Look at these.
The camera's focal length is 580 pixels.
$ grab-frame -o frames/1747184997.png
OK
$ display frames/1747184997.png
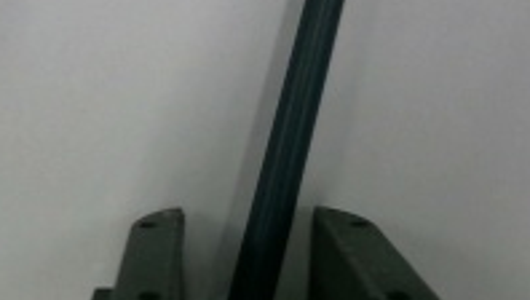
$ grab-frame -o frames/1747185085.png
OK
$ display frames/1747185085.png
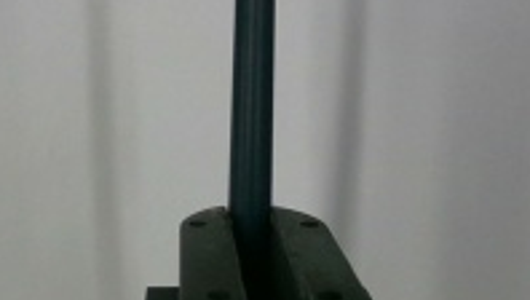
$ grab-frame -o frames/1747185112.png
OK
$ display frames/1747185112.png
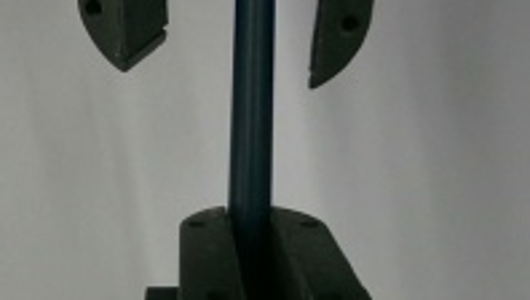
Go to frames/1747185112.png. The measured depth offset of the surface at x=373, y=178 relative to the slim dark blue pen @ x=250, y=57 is 12 centimetres.
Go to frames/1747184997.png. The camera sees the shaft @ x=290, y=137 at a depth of 10 centimetres.
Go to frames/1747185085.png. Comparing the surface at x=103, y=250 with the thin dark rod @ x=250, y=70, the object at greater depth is the surface at x=103, y=250.
